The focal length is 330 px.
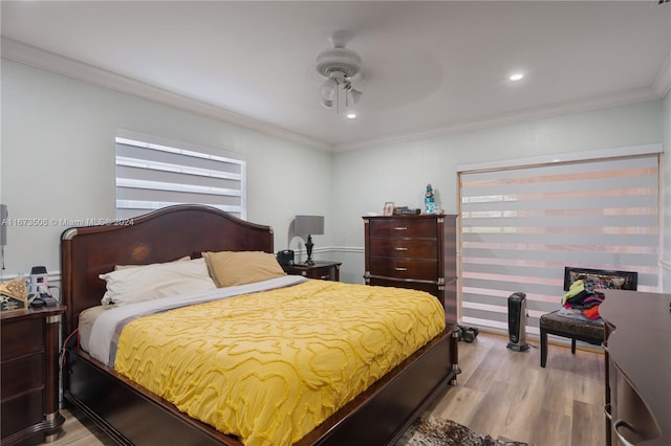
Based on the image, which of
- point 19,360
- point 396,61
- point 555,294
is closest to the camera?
point 19,360

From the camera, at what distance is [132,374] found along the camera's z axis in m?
1.82

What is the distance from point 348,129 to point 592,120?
8.79 ft

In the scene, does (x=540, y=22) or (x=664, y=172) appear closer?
(x=540, y=22)

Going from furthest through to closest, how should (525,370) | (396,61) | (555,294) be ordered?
(555,294)
(525,370)
(396,61)

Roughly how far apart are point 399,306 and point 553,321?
64.7 inches

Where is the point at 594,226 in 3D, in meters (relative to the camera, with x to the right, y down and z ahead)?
(2.73, 0.04, 3.47)

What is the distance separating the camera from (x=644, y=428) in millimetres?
742

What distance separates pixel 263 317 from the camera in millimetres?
2061

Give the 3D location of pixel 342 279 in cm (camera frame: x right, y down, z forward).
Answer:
(11, 88, 518)

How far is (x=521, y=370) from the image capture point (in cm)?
301

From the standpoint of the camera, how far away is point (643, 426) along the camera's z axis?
0.75 m

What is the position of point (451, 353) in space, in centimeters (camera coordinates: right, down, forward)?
(95, 107, 271)

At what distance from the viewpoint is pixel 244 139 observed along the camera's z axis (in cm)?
393

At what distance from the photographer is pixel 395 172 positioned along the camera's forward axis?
4.69 m

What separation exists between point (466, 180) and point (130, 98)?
3758 mm

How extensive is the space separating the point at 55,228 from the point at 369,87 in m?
2.80

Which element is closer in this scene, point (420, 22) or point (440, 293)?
point (420, 22)

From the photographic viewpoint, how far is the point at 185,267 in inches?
112

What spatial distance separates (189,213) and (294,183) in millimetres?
1686

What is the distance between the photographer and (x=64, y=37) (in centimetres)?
221

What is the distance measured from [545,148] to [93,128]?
442cm

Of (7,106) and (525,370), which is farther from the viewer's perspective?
(525,370)
